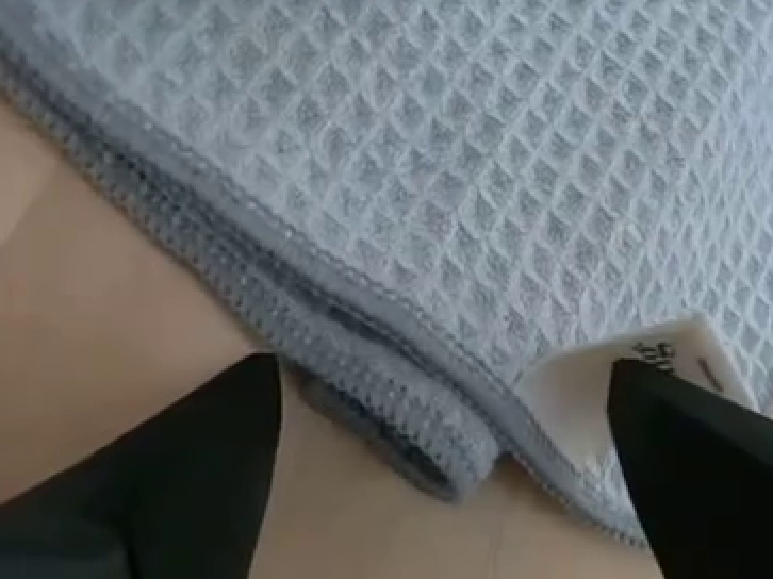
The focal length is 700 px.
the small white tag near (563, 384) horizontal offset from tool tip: right 2.5cm
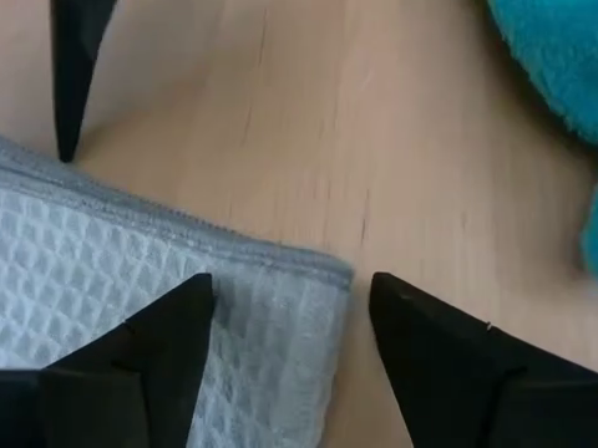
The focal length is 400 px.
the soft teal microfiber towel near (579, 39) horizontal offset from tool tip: right 7.8cm
